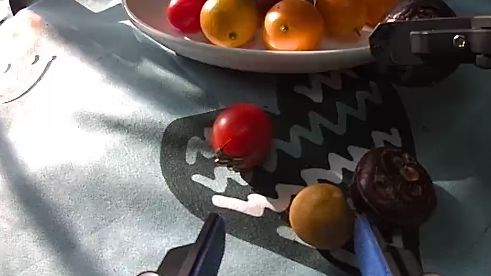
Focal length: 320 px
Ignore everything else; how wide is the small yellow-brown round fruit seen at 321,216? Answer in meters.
around 0.025 meters
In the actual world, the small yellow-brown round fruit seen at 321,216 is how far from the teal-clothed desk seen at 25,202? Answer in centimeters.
around 16.0 centimeters
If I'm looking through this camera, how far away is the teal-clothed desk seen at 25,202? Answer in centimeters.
around 13.3 centimeters
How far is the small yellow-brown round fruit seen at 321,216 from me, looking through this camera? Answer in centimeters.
around 12.7 centimeters
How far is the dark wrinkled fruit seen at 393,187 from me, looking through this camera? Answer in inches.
around 5.3 inches
